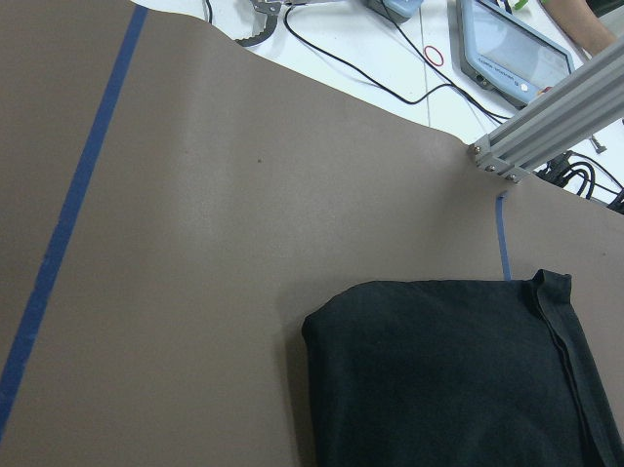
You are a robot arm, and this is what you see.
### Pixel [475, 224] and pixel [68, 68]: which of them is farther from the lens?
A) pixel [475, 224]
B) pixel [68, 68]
A) pixel [475, 224]

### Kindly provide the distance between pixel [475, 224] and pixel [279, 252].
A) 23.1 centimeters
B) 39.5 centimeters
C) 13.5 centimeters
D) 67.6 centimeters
A) 23.1 centimeters

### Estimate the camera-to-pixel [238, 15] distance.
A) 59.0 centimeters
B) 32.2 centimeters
A) 59.0 centimeters

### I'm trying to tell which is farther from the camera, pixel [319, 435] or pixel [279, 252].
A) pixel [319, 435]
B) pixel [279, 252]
B) pixel [279, 252]

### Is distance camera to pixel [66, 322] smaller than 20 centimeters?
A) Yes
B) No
B) No

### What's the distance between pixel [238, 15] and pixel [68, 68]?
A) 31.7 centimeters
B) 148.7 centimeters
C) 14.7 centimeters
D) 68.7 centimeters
A) 31.7 centimeters

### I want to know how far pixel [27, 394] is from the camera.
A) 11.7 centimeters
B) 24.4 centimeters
B) 24.4 centimeters

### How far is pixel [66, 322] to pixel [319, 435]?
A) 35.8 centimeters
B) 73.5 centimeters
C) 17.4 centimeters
C) 17.4 centimeters

